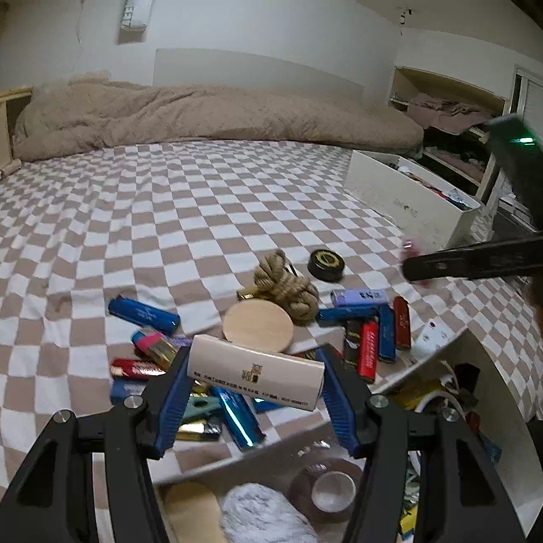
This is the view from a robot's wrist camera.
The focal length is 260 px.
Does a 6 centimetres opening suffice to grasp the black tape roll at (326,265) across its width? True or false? True
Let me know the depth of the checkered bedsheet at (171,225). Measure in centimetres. 37.8 centimetres
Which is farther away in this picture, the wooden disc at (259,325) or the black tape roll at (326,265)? The black tape roll
